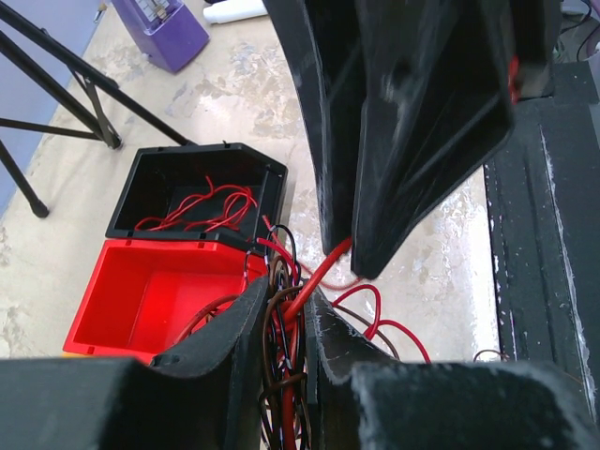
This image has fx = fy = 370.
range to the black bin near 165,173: 47.4 centimeters.
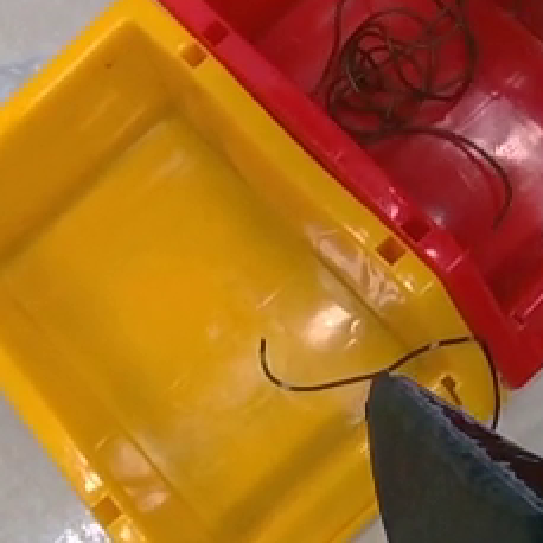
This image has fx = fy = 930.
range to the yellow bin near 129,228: 36.7 centimeters.
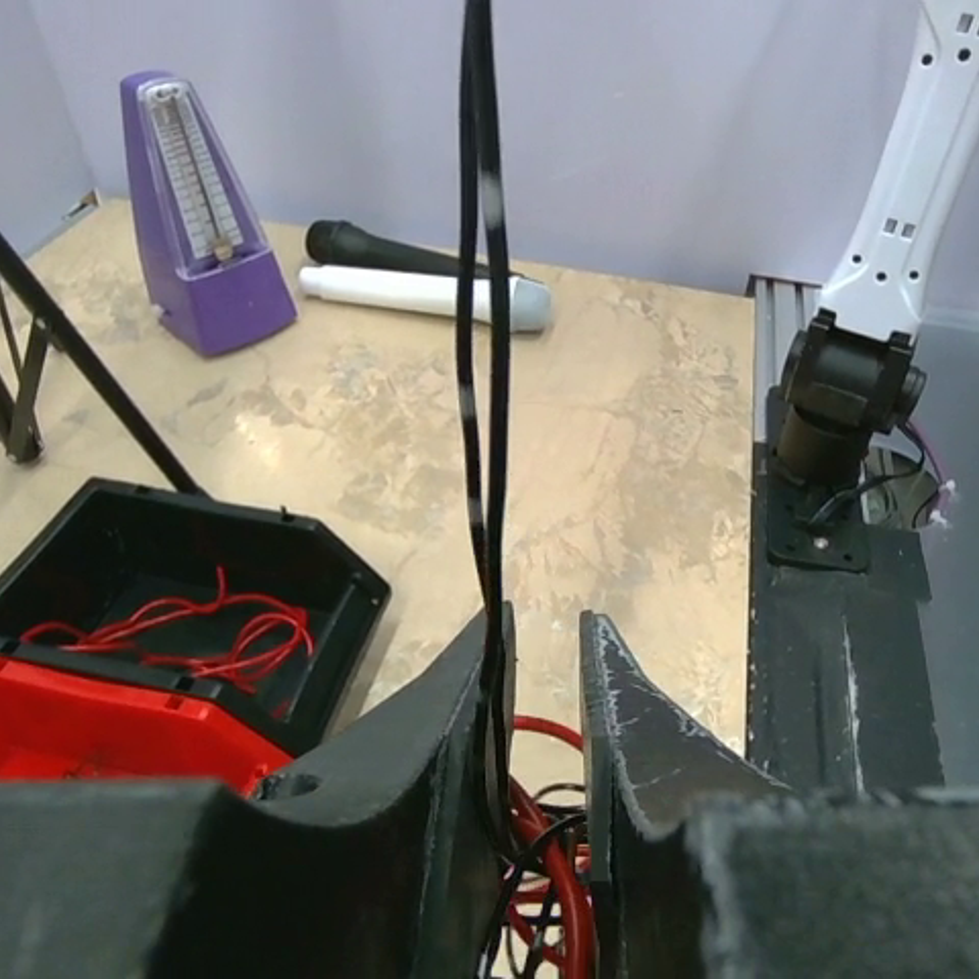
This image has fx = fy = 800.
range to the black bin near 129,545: 48.1 centimeters.
